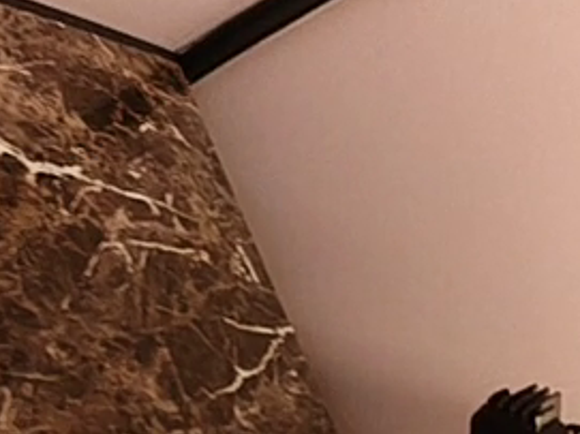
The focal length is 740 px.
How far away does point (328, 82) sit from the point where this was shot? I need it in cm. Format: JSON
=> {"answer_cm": 77.1}
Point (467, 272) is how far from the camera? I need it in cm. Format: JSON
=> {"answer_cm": 70.3}
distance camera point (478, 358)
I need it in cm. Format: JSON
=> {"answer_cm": 69.5}
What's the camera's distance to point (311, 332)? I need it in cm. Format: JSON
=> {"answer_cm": 76.6}
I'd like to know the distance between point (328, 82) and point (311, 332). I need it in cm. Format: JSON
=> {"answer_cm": 26.5}
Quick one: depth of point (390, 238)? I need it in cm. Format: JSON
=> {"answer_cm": 73.6}
